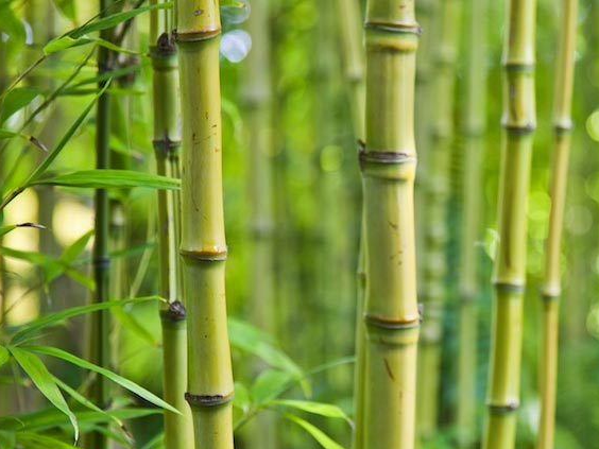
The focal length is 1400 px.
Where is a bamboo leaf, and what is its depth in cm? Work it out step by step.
Pixel: (104, 374)
Edge pixels: (26, 347), (178, 411)
Apparent size = √((178 − 26)² + (411 − 347)²) = 165 px
Actual size ≈ 11.0 cm
Distance from the camera = focal length × actual size ÷ apparent size = 1400 × 11.0 ÷ 165 = 93.3 cm
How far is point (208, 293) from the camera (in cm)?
96.8
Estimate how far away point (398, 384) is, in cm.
108.1
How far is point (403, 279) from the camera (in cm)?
105.9
